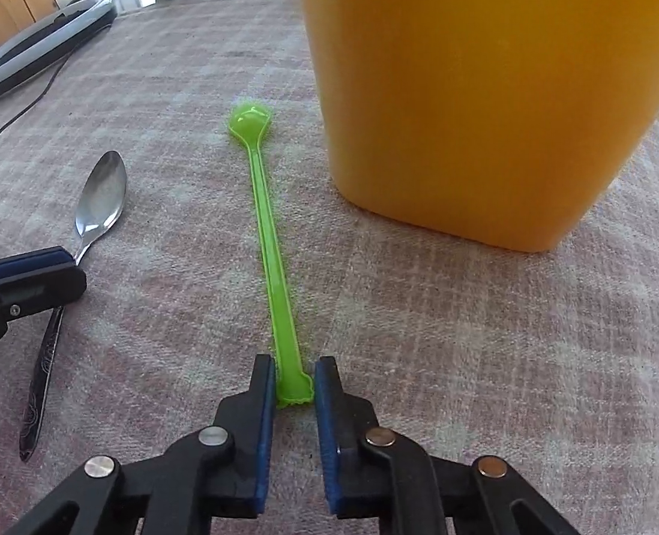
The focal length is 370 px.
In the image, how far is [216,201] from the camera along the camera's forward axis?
0.558 ft

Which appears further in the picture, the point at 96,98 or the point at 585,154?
the point at 96,98

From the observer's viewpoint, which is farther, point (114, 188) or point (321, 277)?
point (114, 188)

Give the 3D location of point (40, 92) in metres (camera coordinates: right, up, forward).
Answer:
(-0.291, 0.185, 0.261)

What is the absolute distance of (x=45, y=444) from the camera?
0.11 m

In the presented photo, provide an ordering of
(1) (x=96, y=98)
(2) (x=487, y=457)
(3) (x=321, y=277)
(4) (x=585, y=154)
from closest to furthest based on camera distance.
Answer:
(2) (x=487, y=457), (4) (x=585, y=154), (3) (x=321, y=277), (1) (x=96, y=98)

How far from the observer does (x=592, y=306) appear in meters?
0.14

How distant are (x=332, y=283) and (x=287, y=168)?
68 millimetres

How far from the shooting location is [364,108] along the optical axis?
11.1 cm

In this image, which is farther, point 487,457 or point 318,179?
point 318,179

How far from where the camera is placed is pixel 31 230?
167 mm

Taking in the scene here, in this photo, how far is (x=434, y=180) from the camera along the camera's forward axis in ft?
0.42

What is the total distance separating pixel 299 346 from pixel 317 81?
9.7 centimetres

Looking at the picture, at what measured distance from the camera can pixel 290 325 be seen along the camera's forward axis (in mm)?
135

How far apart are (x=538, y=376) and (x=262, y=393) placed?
0.344ft

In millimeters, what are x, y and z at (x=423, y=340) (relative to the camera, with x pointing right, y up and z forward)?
(36, -27, 134)

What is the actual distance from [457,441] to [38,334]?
0.19 m

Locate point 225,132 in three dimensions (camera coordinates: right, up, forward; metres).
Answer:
(-0.058, 0.078, 0.196)

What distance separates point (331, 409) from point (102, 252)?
138 millimetres

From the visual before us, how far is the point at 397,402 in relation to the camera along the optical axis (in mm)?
123

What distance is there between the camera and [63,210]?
6.81 inches

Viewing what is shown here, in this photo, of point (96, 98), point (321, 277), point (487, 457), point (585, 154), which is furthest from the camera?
point (96, 98)

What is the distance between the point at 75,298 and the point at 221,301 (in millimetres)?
72
